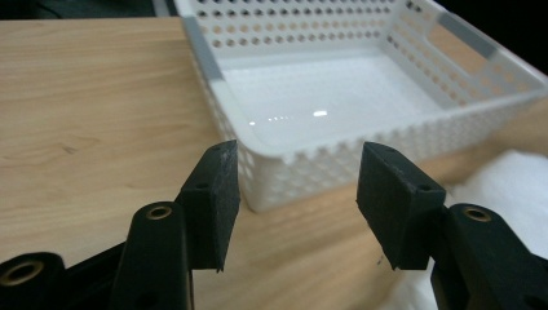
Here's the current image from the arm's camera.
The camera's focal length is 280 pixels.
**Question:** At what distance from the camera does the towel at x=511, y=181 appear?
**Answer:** 0.209 m

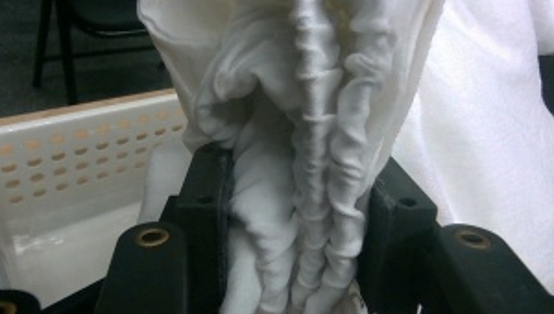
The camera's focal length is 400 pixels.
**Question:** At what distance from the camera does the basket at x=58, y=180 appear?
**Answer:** 0.273 m

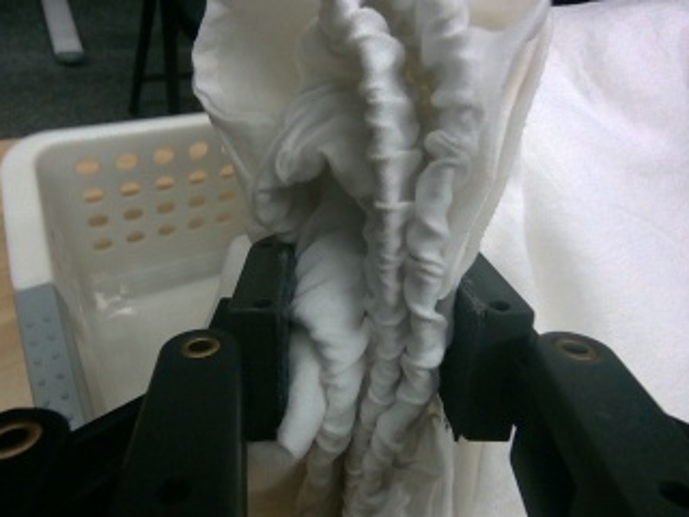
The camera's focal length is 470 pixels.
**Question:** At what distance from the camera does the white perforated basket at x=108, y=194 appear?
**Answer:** 0.192 m

